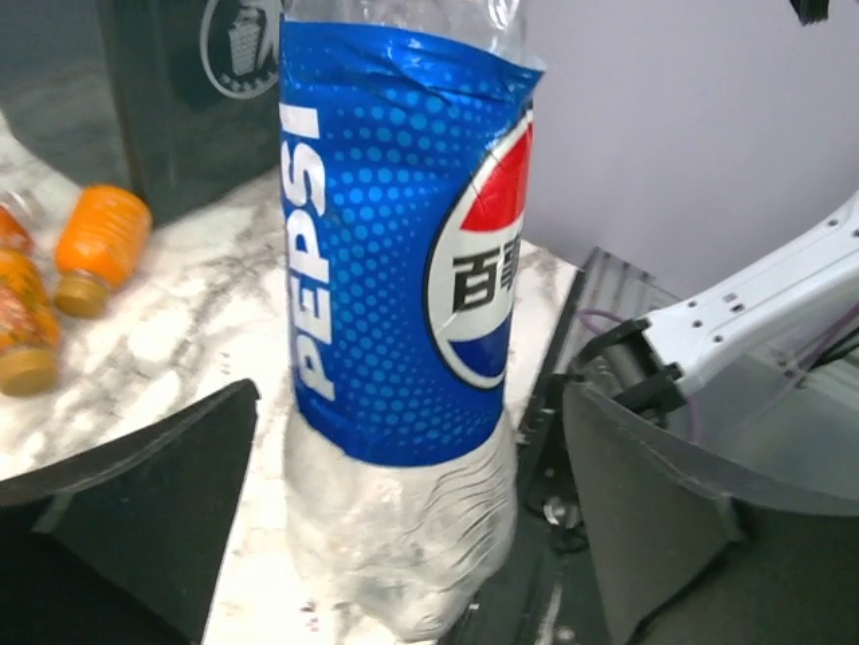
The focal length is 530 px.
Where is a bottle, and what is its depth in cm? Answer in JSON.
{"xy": [102, 241], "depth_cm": 45.6}
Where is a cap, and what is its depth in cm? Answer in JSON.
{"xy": [28, 368], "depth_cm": 38.5}
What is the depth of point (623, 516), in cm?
10.4
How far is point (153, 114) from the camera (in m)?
0.448
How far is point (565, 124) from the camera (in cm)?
63.1
